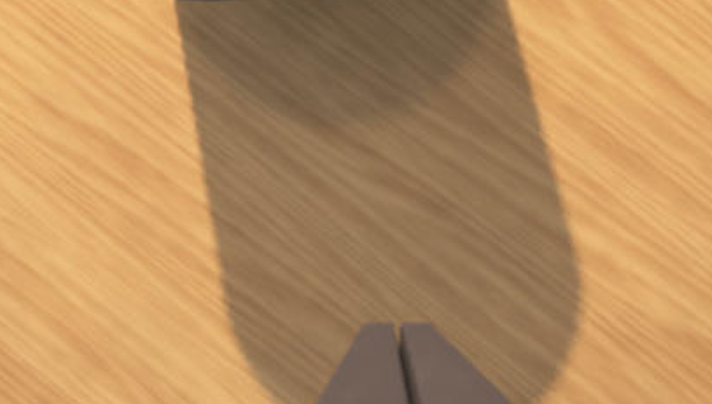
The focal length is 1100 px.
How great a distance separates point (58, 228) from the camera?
13.77 inches

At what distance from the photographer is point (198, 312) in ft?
1.14

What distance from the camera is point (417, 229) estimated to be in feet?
1.09

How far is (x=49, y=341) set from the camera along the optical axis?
358 mm
